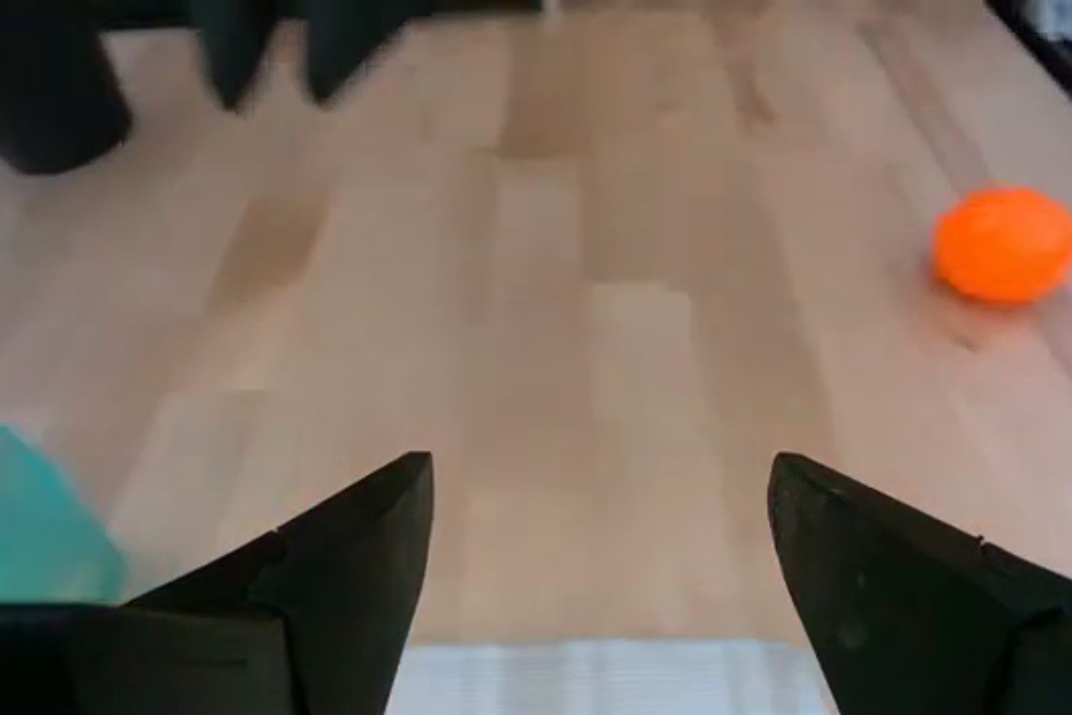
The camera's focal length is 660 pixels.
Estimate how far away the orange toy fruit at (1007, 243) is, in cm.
27.8
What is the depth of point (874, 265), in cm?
30.7
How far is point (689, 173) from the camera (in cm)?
36.0
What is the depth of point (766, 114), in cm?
38.9
